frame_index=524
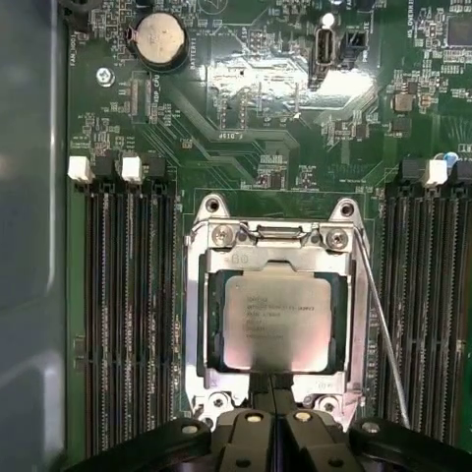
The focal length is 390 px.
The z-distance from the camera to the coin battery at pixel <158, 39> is 15.5 centimeters.
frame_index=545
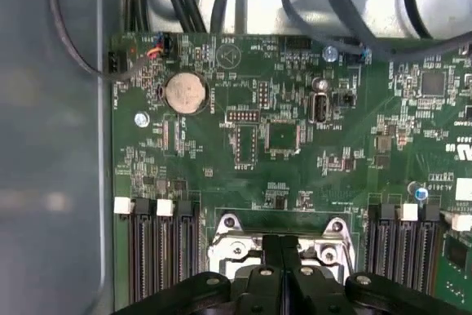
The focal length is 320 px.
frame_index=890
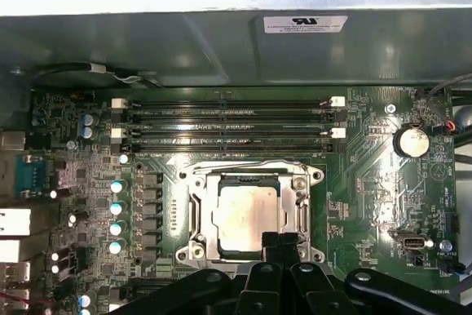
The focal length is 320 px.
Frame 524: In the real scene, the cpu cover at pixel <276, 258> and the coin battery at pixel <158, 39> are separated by 9.9 centimeters, point to point.
